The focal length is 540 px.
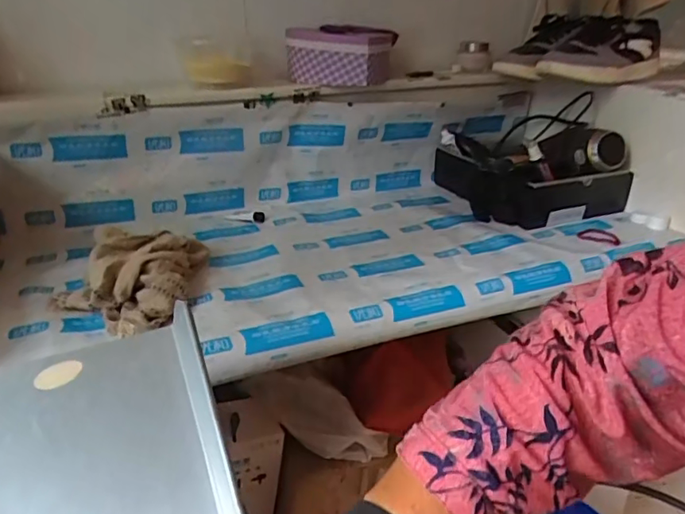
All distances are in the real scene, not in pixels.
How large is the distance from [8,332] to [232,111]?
1.505ft

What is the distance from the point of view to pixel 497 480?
0.26 metres

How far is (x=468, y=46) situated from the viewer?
103.8 centimetres

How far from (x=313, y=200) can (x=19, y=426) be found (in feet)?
2.17

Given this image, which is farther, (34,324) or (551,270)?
(551,270)

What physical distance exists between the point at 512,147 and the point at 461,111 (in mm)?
145

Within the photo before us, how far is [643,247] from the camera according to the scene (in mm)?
820

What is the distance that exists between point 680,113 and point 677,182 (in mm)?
108

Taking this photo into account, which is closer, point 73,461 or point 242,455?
point 73,461

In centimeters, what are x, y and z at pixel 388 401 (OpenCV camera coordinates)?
(7.5, 23.5, 88.2)

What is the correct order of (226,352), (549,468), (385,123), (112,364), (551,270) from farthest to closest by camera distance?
(385,123)
(551,270)
(226,352)
(112,364)
(549,468)

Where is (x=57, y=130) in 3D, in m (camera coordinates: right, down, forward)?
(-0.418, -0.186, 0.792)

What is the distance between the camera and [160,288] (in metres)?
0.62

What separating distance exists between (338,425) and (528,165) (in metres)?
0.51

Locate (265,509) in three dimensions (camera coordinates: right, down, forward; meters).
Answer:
(-0.136, 0.444, 0.951)

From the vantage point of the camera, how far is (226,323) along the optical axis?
1.982ft

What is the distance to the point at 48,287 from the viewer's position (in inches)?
27.13

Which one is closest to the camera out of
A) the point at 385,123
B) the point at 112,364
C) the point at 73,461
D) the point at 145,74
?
the point at 73,461

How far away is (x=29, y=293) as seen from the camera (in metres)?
0.67

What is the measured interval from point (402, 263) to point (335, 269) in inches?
3.77

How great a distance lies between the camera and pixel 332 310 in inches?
24.74

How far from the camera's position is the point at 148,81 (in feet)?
2.84

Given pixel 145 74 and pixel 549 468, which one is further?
pixel 145 74
